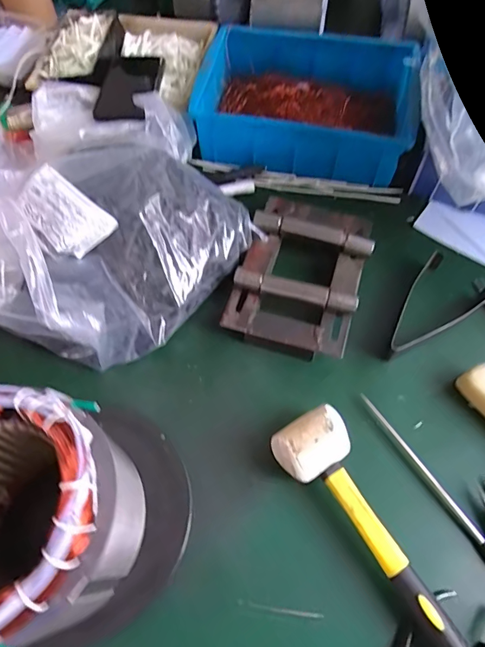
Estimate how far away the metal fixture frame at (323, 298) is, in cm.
49.6
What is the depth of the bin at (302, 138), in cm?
61.3
